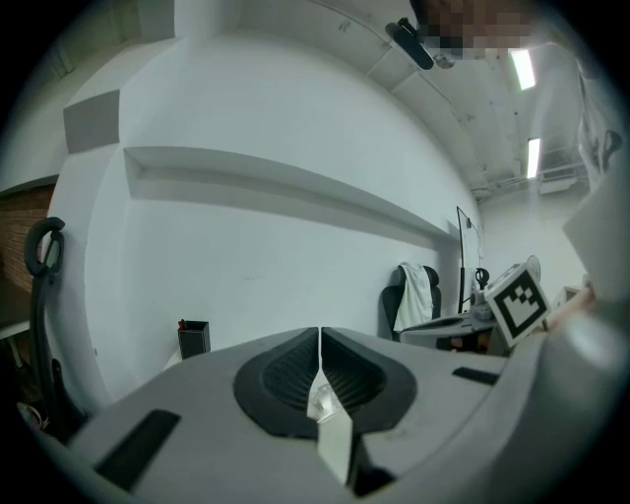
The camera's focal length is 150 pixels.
the pen holder seen at (193, 337) camera depth (m): 0.35
the surface at (333, 226) depth from viewpoint (m): 0.78
the surface at (336, 227) depth from viewpoint (m): 0.79
measured depth of the surface at (417, 215) (m): 0.91
viewer distance to the surface at (330, 209) (m): 0.78
which farther the surface at (334, 282) vs the surface at (434, 174): surface at (434, 174)
